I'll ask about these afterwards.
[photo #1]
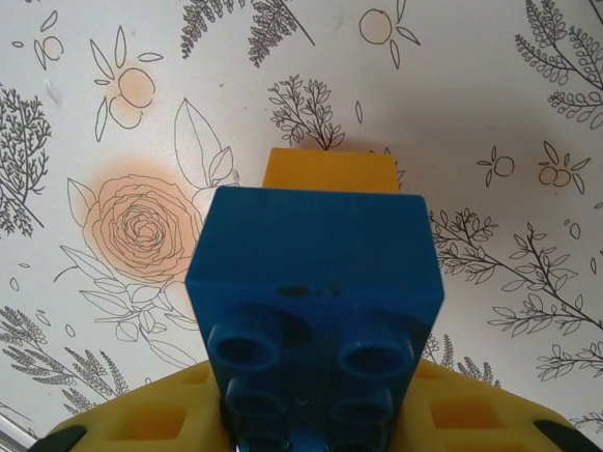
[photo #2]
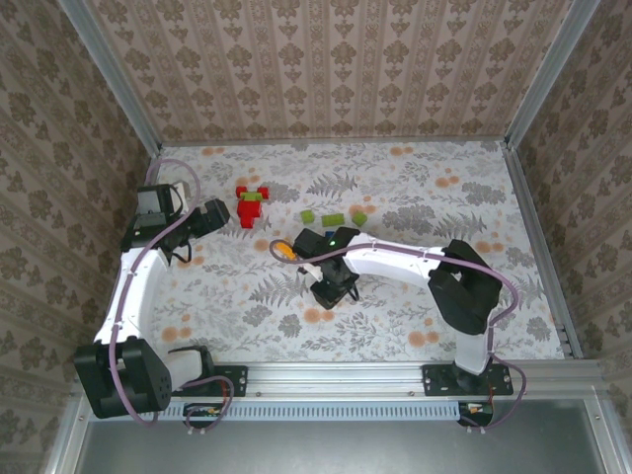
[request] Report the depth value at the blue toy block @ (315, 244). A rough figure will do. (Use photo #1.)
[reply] 6 centimetres
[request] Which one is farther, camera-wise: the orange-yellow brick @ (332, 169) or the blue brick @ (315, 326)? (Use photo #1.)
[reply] the orange-yellow brick
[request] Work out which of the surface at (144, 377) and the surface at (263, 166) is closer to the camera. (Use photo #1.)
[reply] the surface at (263, 166)
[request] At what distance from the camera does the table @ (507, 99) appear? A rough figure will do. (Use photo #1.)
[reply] 11 centimetres
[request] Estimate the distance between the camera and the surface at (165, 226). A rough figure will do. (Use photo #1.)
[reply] 13 centimetres
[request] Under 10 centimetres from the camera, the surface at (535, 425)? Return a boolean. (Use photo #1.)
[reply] true
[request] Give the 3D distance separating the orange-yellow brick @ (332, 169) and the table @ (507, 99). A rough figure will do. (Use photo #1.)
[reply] 6 centimetres
